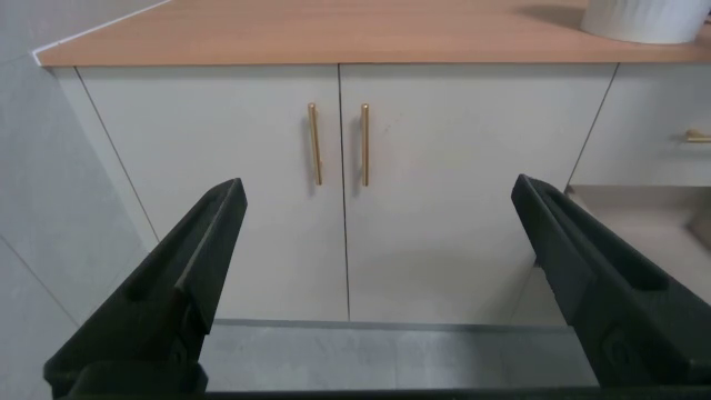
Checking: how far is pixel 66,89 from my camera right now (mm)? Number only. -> 572
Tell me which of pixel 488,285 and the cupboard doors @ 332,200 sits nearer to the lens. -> cupboard doors @ 332,200
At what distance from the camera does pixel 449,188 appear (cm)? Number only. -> 65.6
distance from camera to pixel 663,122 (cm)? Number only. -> 56.8
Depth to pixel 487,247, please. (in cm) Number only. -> 74.7
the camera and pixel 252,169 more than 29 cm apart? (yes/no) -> Yes
